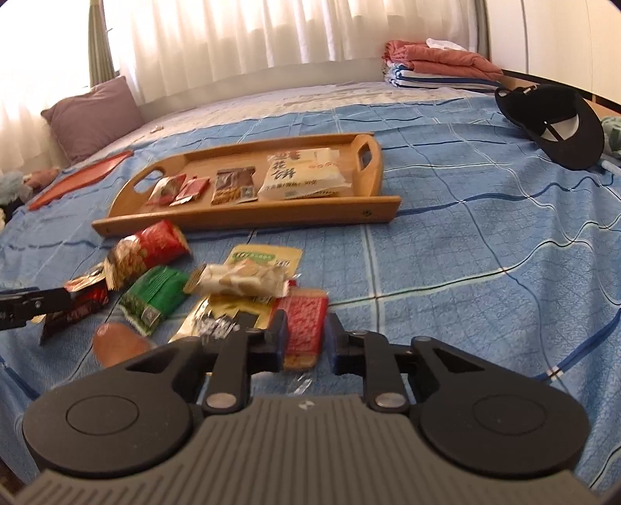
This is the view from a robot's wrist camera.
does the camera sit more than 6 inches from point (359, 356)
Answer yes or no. No
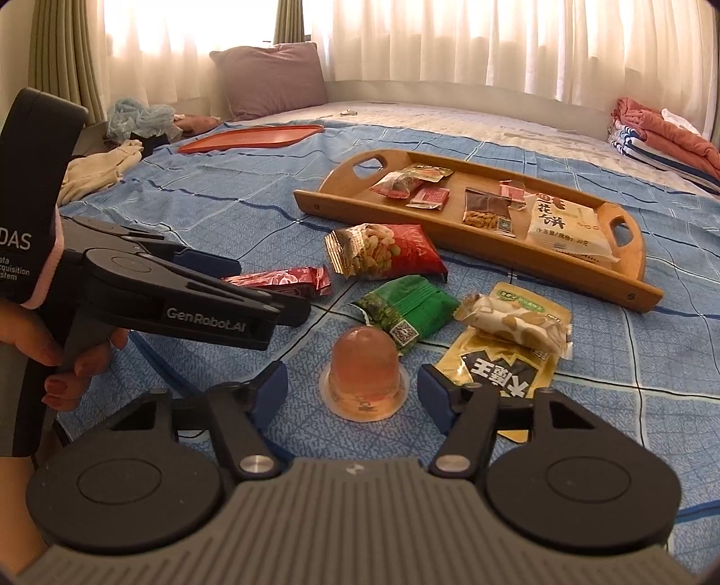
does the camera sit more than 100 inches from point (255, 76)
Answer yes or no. No
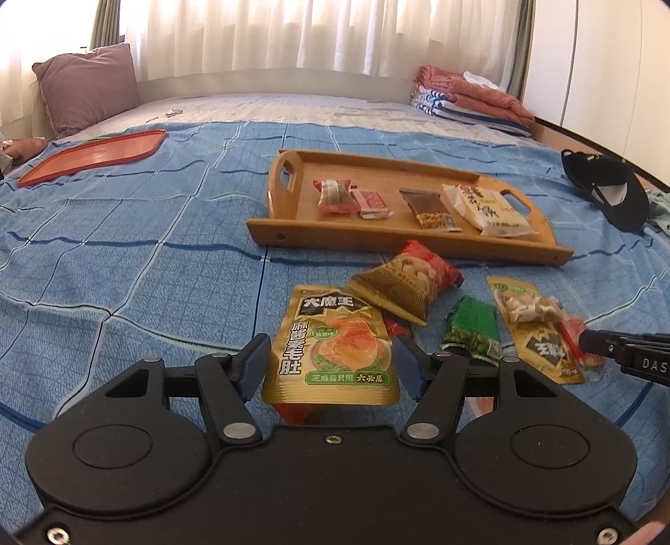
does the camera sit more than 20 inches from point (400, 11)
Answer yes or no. Yes
